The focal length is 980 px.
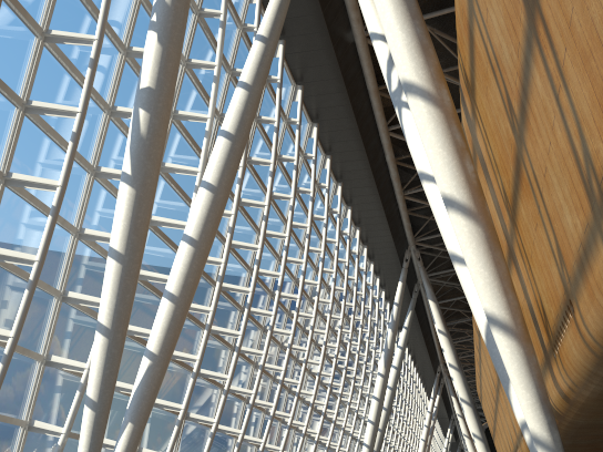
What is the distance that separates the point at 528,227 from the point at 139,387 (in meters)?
7.53

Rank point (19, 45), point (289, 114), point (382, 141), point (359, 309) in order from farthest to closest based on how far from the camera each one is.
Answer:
point (359, 309) > point (382, 141) > point (289, 114) > point (19, 45)

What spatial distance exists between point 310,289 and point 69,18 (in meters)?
20.9

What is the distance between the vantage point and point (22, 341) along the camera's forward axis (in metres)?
15.2

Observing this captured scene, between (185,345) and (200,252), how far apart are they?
607 cm

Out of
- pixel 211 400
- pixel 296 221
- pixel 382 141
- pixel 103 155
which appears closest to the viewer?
pixel 103 155

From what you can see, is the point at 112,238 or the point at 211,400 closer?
the point at 112,238

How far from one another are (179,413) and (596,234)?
54.0ft

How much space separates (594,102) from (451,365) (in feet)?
129

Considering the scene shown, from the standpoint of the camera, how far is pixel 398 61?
46.3ft

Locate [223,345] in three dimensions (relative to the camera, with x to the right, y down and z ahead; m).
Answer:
(-2.08, 3.18, 25.89)

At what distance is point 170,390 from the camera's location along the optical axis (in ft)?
73.3

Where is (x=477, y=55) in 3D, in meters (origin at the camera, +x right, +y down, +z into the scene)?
(1.96, -1.89, 11.51)

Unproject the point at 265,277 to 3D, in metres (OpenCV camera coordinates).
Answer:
(-1.07, 1.53, 28.99)

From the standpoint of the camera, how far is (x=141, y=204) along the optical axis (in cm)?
1452

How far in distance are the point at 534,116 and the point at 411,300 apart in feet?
141

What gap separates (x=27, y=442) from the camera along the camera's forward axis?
51.8ft

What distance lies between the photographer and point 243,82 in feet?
62.4

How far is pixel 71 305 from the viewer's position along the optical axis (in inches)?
657

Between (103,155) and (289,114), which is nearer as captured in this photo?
(103,155)

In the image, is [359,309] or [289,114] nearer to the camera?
[289,114]

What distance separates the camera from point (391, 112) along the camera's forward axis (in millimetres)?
37253

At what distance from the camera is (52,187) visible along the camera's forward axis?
13.7 m
